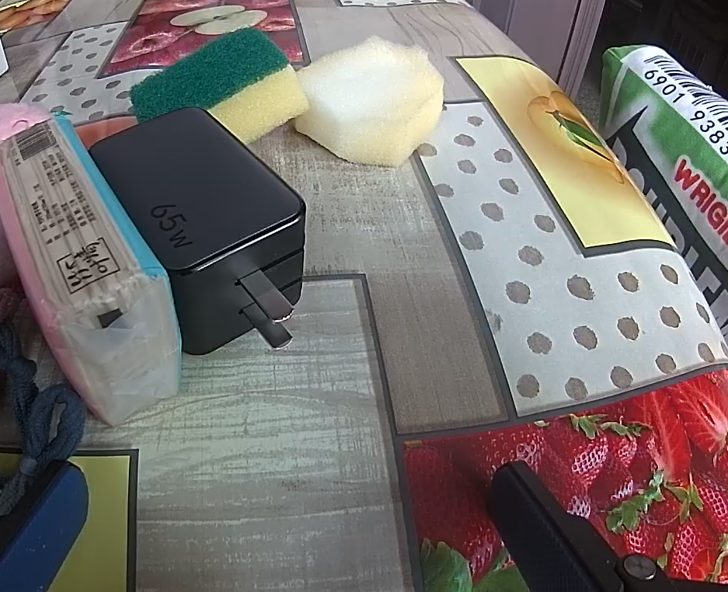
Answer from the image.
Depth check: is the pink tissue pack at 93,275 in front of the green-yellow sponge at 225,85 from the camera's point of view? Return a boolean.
True
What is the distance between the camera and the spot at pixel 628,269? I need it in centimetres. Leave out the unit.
16.2
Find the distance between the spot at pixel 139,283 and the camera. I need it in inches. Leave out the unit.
3.2
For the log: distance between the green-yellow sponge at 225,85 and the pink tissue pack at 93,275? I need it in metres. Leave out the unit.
0.101
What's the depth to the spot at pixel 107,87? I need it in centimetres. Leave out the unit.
21.5
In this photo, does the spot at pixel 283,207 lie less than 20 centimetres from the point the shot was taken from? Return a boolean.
True
